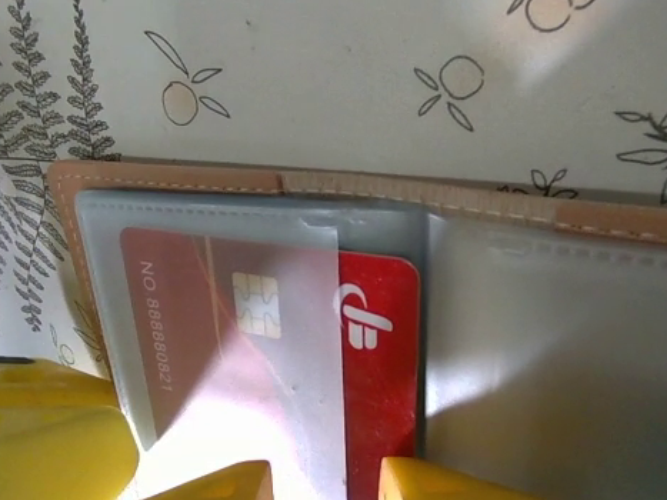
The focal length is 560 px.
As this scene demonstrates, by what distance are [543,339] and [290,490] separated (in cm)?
6.3

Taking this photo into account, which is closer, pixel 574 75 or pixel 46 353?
pixel 574 75

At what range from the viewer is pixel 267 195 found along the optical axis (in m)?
0.095

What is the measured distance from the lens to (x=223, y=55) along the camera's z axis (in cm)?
9.3

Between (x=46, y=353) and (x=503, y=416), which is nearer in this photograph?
(x=503, y=416)

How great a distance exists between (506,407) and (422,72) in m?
0.050

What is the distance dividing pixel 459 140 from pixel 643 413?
1.71 inches

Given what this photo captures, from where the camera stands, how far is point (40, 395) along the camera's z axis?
0.122 meters

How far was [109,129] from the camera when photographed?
0.113m

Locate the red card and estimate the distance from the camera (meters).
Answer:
[379,346], 0.089 meters

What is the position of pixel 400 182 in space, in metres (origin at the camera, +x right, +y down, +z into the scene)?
(0.010, -0.010, 0.083)

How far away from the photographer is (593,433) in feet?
0.251

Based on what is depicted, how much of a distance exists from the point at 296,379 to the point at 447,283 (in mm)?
34

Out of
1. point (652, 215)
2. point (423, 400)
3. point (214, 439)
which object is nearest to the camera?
point (652, 215)

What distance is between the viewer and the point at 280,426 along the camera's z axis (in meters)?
0.105

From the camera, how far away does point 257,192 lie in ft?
0.314

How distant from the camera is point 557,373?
77 millimetres

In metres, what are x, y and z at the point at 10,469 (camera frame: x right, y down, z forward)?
(-0.058, 0.039, 0.096)
